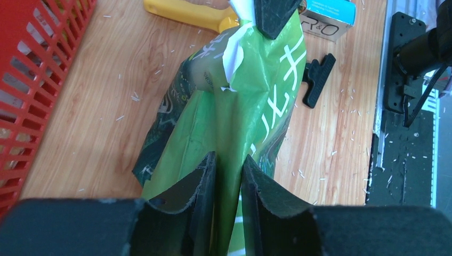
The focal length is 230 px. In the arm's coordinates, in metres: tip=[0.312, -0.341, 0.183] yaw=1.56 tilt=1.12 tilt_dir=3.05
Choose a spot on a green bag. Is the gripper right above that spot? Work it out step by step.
Green bag: pixel (223, 117)
Going straight down, the gripper lands at: (227, 157)
Gap right in the image ≈ -0.005 m
Gap up in the image ≈ 0.022 m
Image right, in the arm's axes = (cos(yaw), sin(yaw)) = (cos(1.56), sin(1.56)) = (0.011, 1.000)
Image up, in the arm's axes = (-sin(yaw), cos(yaw)) = (-1.000, 0.011)
Move = gap right · image right + gap up · image up = -0.005 · (0.011, 1.000) + 0.022 · (-1.000, 0.011) = (-0.022, -0.005) m
New position = tip + move = (0.312, -0.341) + (-0.022, -0.005) = (0.290, -0.346) m
Length of the move = √((-0.022)² + (-0.005)²) = 0.023 m
Lined up (within 0.02 m)? 0.023 ≥ 0.02, so no
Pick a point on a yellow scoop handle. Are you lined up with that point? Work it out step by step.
Yellow scoop handle: pixel (198, 15)
Going straight down, the gripper lands at: (227, 157)
Gap right in the image ≈ -0.021 m
Gap up in the image ≈ 0.210 m
Image right, in the arm's axes = (cos(yaw), sin(yaw)) = (cos(1.56), sin(1.56)) = (0.011, 1.000)
Image up, in the arm's axes = (-sin(yaw), cos(yaw)) = (-1.000, 0.011)
Move = gap right · image right + gap up · image up = -0.021 · (0.011, 1.000) + 0.210 · (-1.000, 0.011) = (-0.210, -0.019) m
New position = tip + move = (0.312, -0.341) + (-0.210, -0.019) = (0.102, -0.360) m
Length of the move = √((-0.210)² + (-0.019)²) = 0.211 m
Lined up (within 0.02 m)? 0.211 ≥ 0.02, so no
